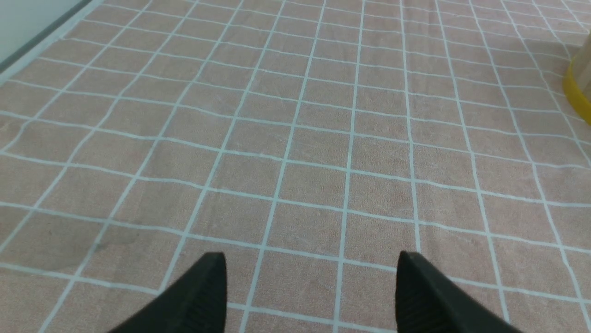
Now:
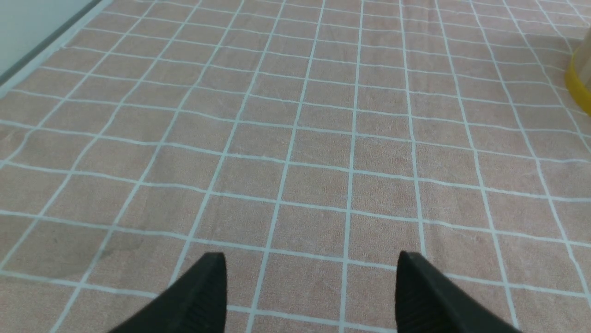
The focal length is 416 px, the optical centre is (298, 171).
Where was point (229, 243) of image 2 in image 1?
[225, 240]
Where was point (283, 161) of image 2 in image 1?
[280, 159]
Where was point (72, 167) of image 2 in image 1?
[69, 159]
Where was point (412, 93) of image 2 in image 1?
[410, 95]
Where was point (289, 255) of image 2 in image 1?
[285, 253]
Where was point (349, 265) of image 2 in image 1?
[344, 265]
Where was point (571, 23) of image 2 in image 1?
[570, 30]
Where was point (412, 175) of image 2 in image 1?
[409, 176]
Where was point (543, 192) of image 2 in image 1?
[538, 197]
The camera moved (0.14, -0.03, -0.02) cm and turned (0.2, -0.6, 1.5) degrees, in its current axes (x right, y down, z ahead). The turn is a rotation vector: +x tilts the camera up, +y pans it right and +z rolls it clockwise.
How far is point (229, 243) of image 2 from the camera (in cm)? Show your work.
In image 1: (225, 240)
Lens distortion: small
Without the rotation = (225, 240) rotated by (-0.2, 0.6, -1.5) degrees = (231, 243)
Parallax in x = 231 - 229 = 2 px, too small to triangulate
Estimated depth ≈ 24.8 cm
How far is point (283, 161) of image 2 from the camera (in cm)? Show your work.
In image 1: (280, 159)
Lens distortion: small
Without the rotation = (280, 159) rotated by (-0.2, 0.6, -1.5) degrees = (284, 161)
Parallax in x = 284 - 283 = 1 px, too small to triangulate
Estimated depth ≈ 30.0 cm
